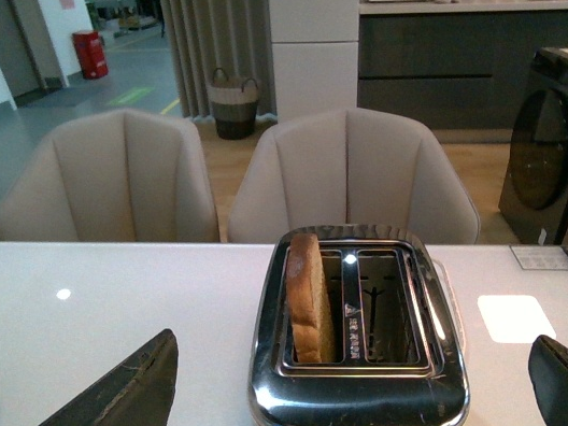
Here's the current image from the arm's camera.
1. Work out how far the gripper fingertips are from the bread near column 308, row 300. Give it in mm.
199
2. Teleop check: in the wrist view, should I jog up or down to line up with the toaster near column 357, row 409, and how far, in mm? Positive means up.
-145
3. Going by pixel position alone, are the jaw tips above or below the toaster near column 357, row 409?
above
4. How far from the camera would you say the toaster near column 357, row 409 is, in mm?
261
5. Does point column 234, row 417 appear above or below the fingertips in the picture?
below
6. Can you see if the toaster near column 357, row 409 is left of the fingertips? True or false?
false
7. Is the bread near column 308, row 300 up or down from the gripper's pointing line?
down
